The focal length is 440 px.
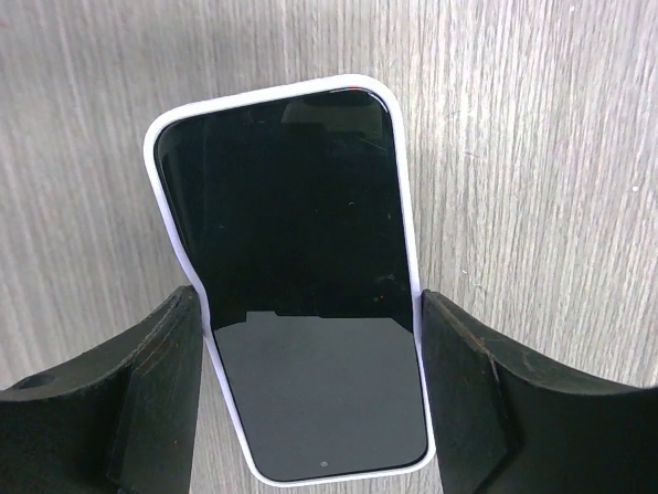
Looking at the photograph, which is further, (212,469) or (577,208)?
(212,469)

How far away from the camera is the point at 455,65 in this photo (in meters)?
0.162

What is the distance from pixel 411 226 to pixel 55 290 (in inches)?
6.42

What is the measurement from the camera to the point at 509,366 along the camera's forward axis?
0.082 metres

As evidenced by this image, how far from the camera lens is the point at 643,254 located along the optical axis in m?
0.185

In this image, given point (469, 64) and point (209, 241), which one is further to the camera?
point (469, 64)

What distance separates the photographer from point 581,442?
55mm

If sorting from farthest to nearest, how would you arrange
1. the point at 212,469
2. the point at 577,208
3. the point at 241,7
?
the point at 212,469, the point at 577,208, the point at 241,7

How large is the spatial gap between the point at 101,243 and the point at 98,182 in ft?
0.088

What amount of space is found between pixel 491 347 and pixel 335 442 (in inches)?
3.77

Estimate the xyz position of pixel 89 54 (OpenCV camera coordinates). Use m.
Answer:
(-0.090, -0.073, 0.161)

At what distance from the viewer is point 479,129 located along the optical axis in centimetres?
16.9

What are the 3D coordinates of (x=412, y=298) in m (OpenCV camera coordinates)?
(0.027, 0.017, 0.141)

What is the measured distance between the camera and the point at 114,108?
0.168 metres

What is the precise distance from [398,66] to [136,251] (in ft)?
0.434

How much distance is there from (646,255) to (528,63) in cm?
9.8

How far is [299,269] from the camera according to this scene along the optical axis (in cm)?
13.7

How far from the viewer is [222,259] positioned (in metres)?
0.135

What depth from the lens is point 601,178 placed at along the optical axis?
175mm

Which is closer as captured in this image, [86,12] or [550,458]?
[550,458]

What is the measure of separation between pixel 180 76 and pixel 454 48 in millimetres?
104

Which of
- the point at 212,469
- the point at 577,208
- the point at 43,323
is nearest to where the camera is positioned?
the point at 577,208

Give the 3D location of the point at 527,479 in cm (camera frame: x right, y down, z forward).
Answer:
(3.2, 3.8, 7.0)
